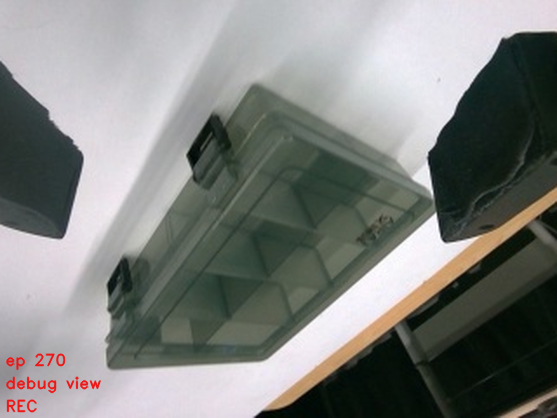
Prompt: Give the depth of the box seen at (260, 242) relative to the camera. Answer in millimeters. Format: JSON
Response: {"estimate_mm": 258}

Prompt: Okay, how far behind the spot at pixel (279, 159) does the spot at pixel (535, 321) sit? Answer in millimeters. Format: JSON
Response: {"estimate_mm": 1356}

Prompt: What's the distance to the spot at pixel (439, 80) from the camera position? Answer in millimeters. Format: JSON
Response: {"estimate_mm": 223}

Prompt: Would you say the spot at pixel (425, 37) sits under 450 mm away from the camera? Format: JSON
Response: {"estimate": true}

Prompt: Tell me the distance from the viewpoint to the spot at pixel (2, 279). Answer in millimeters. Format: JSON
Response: {"estimate_mm": 234}

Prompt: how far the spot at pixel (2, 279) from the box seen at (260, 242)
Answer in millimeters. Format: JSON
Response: {"estimate_mm": 161}

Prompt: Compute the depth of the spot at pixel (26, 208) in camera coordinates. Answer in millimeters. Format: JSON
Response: {"estimate_mm": 75}

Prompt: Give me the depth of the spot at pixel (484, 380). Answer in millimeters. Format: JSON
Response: {"estimate_mm": 1551}

